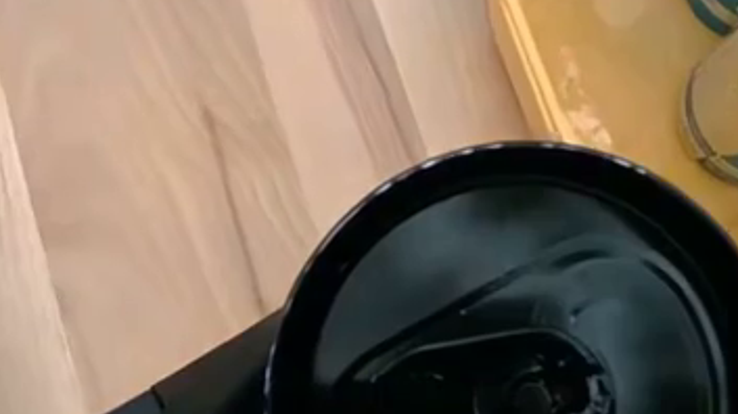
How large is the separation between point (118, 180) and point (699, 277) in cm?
21.9

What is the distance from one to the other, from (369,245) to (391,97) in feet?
0.567

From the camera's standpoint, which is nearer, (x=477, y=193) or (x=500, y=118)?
(x=477, y=193)

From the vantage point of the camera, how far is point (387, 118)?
0.247 meters

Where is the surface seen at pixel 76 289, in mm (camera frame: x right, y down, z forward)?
(-102, 29, 246)

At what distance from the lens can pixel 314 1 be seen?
25.7 centimetres

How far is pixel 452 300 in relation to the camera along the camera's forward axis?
80mm

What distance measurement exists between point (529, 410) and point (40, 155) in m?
0.231

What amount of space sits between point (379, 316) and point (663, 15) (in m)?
0.211

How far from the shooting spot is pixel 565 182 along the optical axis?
3.10 inches

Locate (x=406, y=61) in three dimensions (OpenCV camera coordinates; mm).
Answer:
(14, -53, 250)

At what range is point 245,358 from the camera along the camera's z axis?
0.085m

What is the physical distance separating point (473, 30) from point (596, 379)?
195 mm

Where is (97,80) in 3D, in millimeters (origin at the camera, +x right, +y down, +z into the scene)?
(-100, -47, 259)

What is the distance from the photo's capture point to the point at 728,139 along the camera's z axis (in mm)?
201

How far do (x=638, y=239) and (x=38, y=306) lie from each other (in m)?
0.226

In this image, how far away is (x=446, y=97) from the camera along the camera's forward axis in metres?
0.246

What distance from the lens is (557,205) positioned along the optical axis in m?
0.079

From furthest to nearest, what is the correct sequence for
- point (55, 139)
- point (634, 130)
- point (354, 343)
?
1. point (55, 139)
2. point (634, 130)
3. point (354, 343)

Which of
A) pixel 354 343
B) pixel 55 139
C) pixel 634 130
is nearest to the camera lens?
pixel 354 343

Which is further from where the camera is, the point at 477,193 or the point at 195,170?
the point at 195,170

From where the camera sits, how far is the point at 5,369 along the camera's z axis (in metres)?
0.244

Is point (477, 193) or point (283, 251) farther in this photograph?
point (283, 251)
